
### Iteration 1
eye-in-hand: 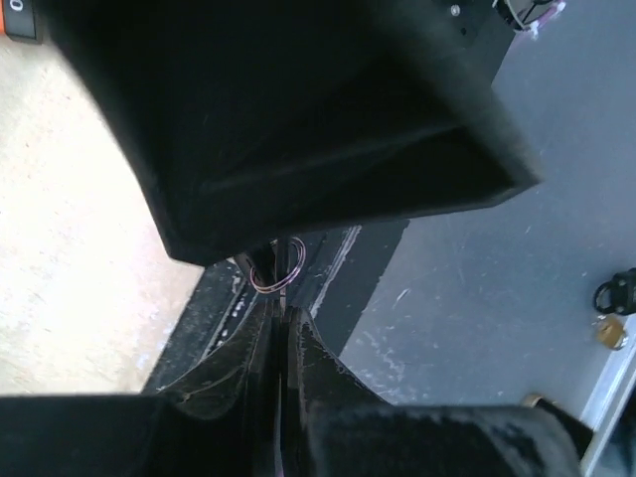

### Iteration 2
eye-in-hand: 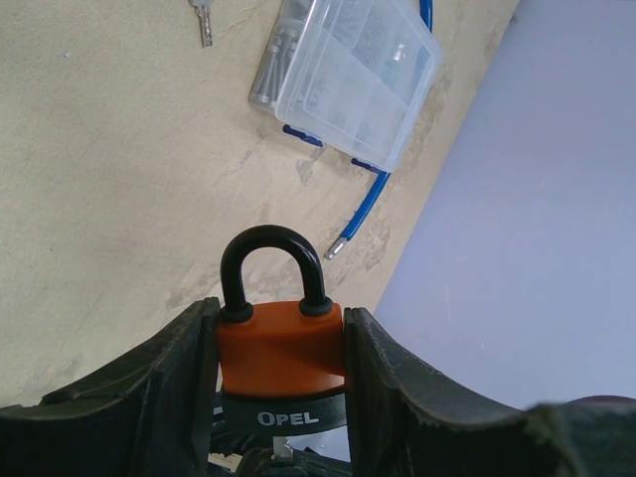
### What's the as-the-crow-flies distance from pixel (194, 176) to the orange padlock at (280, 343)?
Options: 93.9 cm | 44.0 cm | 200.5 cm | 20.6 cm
20.6 cm

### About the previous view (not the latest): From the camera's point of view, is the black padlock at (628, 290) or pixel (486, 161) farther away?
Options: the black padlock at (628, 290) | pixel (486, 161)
the black padlock at (628, 290)

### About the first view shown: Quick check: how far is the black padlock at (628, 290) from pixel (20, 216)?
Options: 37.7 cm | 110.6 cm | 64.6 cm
64.6 cm

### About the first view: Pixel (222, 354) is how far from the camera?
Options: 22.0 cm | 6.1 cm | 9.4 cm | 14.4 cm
9.4 cm

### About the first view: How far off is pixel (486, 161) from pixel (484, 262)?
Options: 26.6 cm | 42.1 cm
42.1 cm

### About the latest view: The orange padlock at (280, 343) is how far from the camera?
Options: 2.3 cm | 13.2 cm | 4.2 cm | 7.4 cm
13.2 cm

